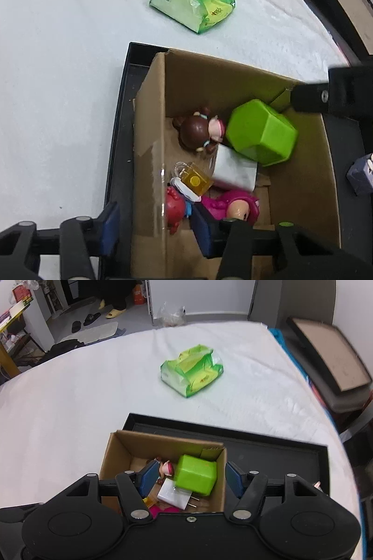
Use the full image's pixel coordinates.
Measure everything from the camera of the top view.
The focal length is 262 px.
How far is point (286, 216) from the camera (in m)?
0.231
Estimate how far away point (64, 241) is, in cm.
8.2
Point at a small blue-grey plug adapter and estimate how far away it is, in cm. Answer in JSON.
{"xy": [366, 175], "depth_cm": 27.5}
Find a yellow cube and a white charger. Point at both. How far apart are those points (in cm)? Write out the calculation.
Yellow cube: pixel (196, 180), depth ≈ 22.5 cm
White charger: pixel (234, 171), depth ≈ 23.5 cm
Difference across the image ≈ 3.9 cm
Depth difference = 23.5 - 22.5 = 1.0 cm
Distance = √(difference across the image² + depth difference²) = √(3.9² + 1.0²) = 4.0 cm
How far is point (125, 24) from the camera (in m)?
0.331
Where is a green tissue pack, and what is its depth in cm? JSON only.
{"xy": [192, 2], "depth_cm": 31.8}
